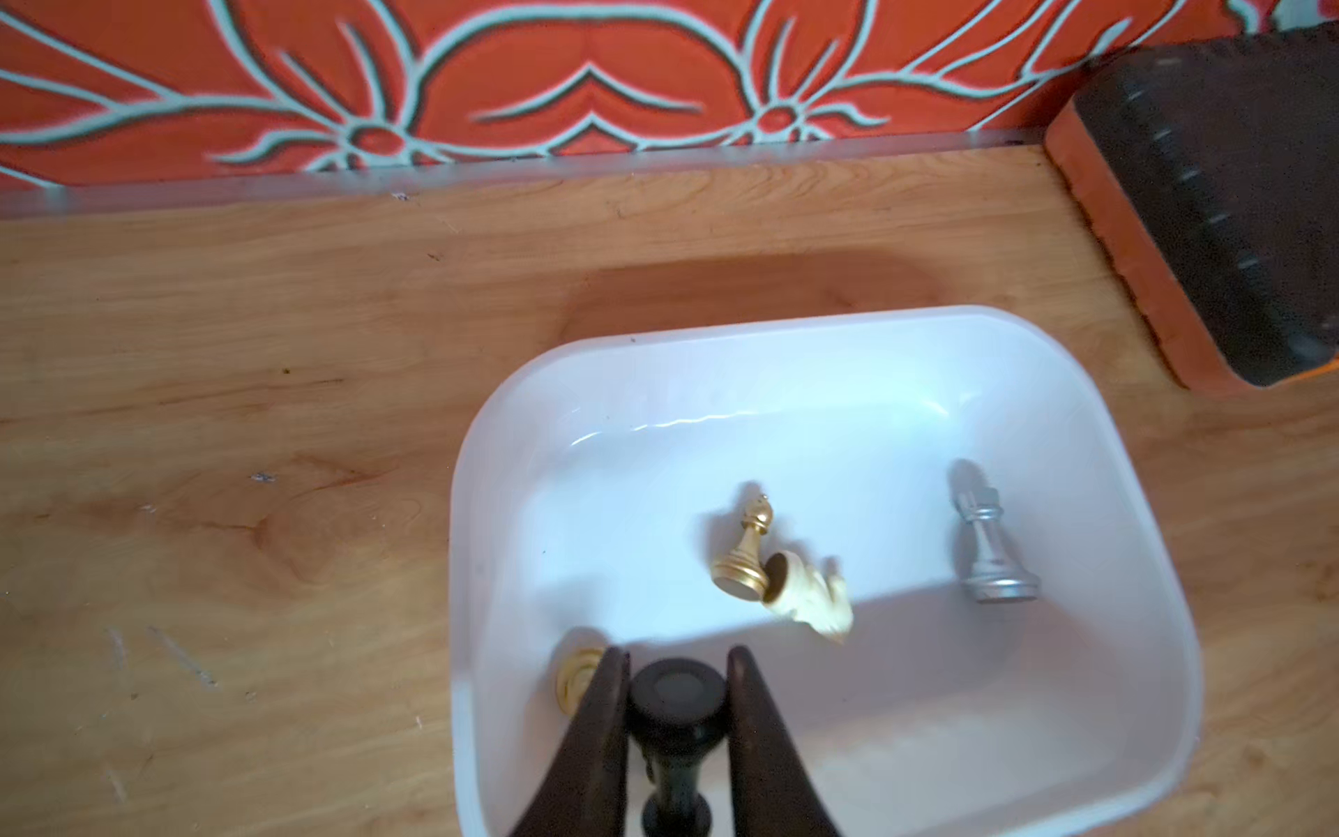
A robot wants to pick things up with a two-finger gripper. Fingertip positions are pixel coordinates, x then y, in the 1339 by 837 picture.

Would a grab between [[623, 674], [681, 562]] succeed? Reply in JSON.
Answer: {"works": false, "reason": "misses"}

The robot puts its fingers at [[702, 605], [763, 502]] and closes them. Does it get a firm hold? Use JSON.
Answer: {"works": false, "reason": "slips"}

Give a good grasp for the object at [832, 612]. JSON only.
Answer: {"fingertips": [[756, 639], [815, 540]]}

